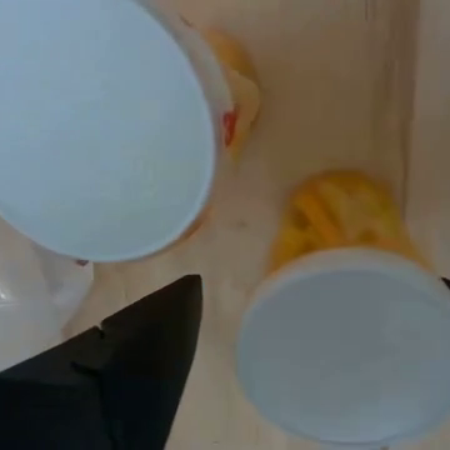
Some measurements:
[request] gap between jaw tips and the white cap located at (x=356, y=354)? Answer in inches.
[reply] Around 1.4 inches, I'd say.
